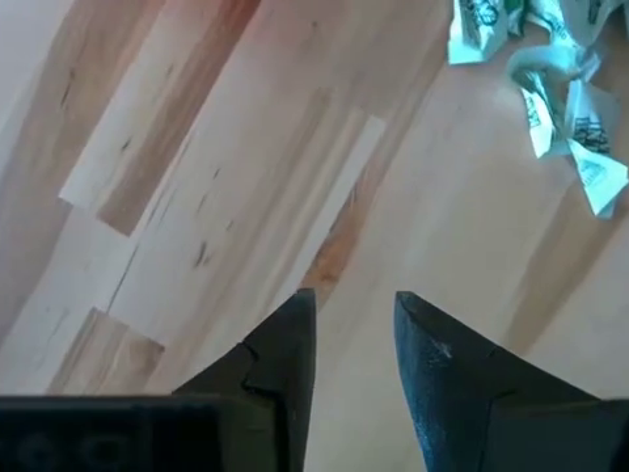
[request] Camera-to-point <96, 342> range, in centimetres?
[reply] 21.5
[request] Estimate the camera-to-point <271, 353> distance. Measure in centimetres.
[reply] 7.2
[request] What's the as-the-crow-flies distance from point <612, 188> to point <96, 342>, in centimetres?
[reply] 26.3
